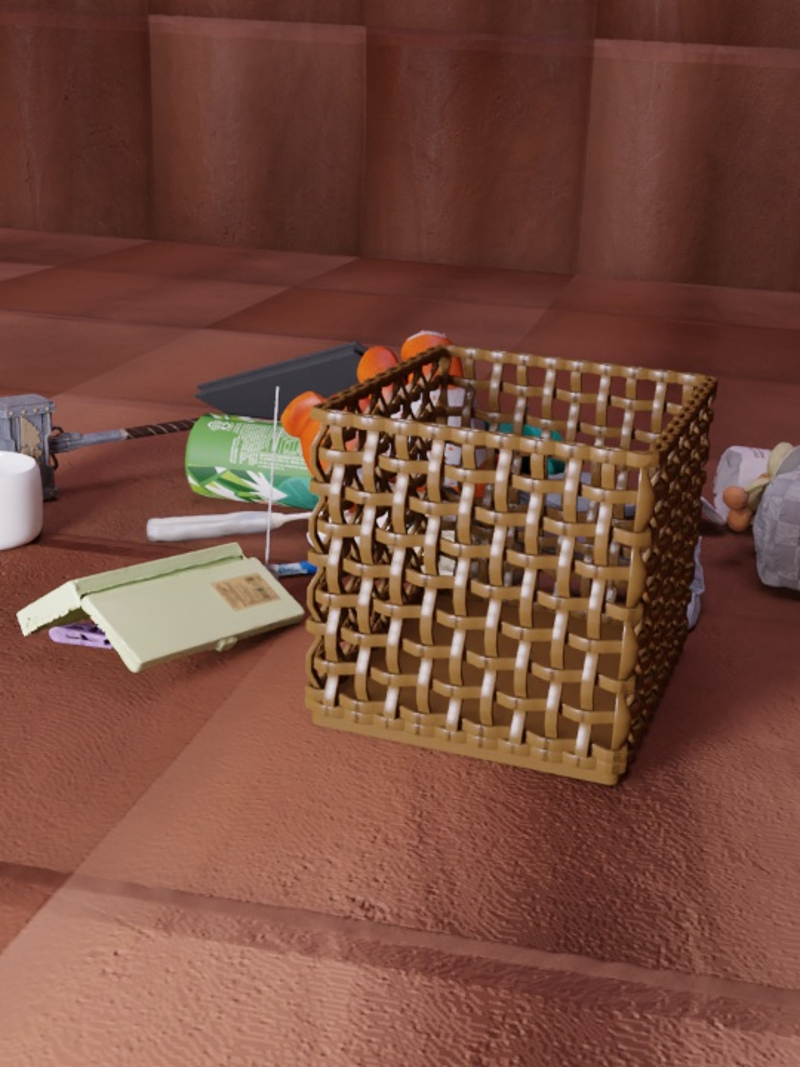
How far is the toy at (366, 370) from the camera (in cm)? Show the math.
Opposite edges: (283, 429), (449, 344)
Real size across the view ≈ 16.3 cm
Size in the image = √((449 − 283)² + (429 − 344)²) = 186 px
Focal length ≈ 1360 px
Distance = focal length × real size / size in the image = 1360 × 16.3 / 186 = 119.2 cm
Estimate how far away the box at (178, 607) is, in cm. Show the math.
Opposite edges: (21, 633), (272, 571)
Real size across the view ≈ 19.2 cm
Size in the image = √((272 − 21)² + (633 − 571)²) = 259 px
Distance = focal length × real size / size in the image = 1360 × 19.2 / 259 = 100.8 cm
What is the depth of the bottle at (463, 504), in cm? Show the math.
Opposite edges: (405, 498), (529, 506)
Real size across the view ≈ 12.0 cm
Size in the image = √((529 − 405)² + (506 − 498)²) = 124 px
Distance = focal length × real size / size in the image = 1360 × 12.0 / 124 = 131.6 cm
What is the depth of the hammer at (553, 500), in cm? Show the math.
Opposite edges: (441, 561), (698, 620)
Real size across the view ≈ 22.0 cm
Size in the image = √((698 − 441)² + (620 − 561)²) = 264 px
Distance = focal length × real size / size in the image = 1360 × 22.0 / 264 = 113.3 cm
